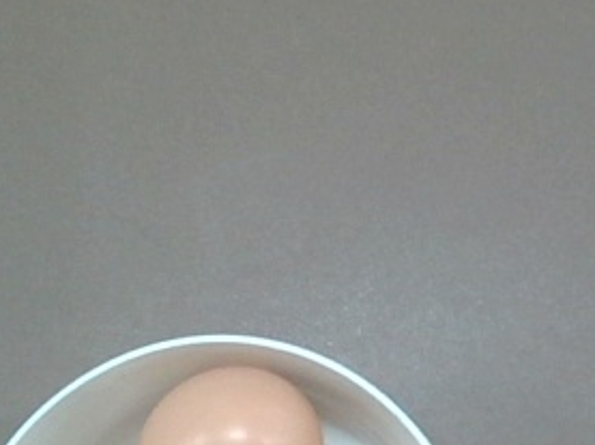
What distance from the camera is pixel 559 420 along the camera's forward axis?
0.715 ft

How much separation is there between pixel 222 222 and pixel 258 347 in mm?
68

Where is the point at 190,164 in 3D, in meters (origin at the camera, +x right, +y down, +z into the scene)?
(-0.032, -0.017, 0.261)

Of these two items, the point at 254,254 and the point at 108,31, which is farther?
the point at 108,31

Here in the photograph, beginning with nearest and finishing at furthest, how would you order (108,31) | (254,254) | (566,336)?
(566,336), (254,254), (108,31)

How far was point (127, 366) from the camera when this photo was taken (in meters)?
0.197

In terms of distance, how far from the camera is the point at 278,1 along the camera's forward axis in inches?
10.87

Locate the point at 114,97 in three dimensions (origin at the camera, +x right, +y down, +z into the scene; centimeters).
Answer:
(-5.6, -3.8, 27.2)

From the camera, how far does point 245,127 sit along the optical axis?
263mm

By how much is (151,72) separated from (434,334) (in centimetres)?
12.2

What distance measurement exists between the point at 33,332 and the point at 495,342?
0.134 metres

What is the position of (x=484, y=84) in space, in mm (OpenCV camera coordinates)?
(57, -42, 256)

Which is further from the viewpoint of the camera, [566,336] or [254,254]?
[254,254]

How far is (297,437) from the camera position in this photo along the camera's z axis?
0.614ft

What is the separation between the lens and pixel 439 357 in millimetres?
229

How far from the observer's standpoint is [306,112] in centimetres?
26.1

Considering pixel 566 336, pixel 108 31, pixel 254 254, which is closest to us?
pixel 566 336

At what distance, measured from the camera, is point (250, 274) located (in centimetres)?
24.6

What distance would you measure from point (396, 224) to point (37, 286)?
108 mm

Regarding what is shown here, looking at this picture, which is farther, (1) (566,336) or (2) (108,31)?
(2) (108,31)

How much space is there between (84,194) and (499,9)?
14.0cm

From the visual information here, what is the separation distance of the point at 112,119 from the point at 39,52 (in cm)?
3.5

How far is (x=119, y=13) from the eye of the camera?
283 millimetres
